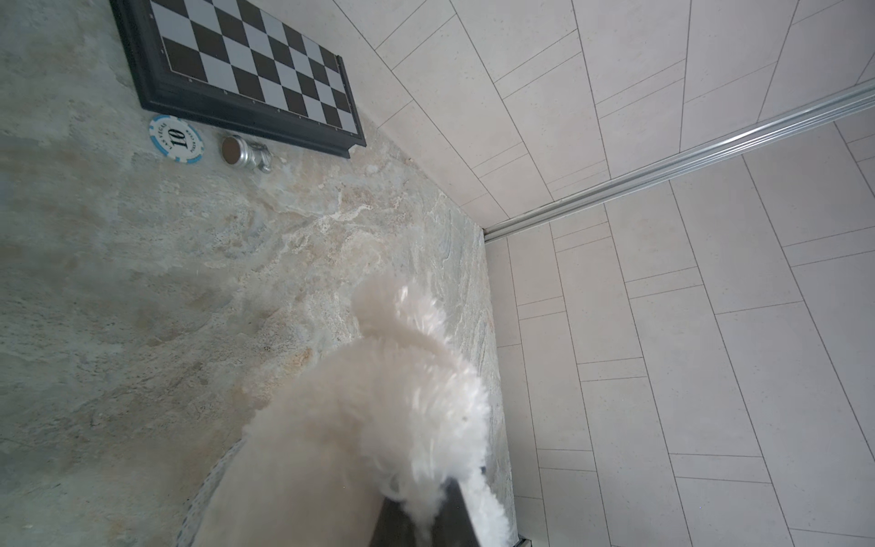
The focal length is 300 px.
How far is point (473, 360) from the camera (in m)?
0.658
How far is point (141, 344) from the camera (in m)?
0.229
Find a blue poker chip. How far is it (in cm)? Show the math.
Pixel: (177, 139)
Opposite edges: (165, 156), (186, 123)
Apparent size = √((186 − 165)² + (156 − 123)²) = 39 px
Actual size ≈ 3.7 cm
Depth = focal length × actual size / apparent size = 300 × 3.7 / 39 = 28.5 cm
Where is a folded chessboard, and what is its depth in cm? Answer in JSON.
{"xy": [246, 62], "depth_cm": 31.3}
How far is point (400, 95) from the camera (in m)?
0.531
